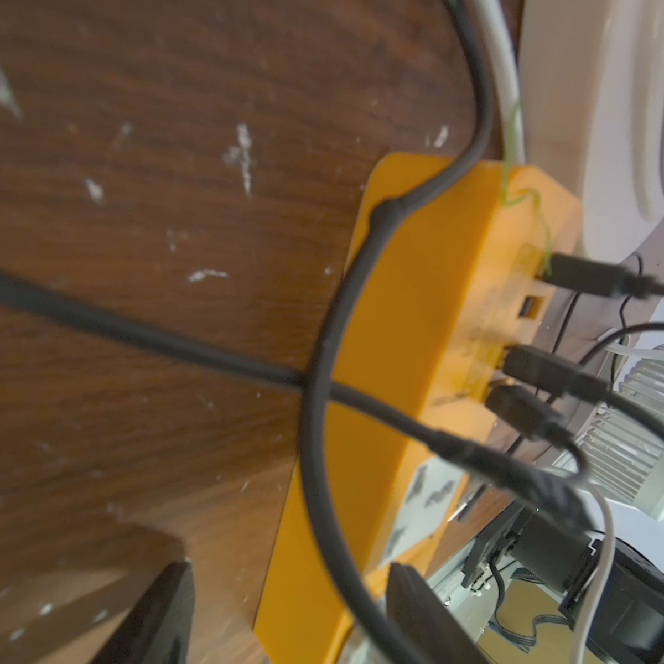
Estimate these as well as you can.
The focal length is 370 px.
**Question:** How should the jaws travel relative to themselves to get to the orange-yellow power strip in inches? Answer in JSON. Count right and down and forward as positive.
**Answer:** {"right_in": 1.4, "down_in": -2.4, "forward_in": 0.5}

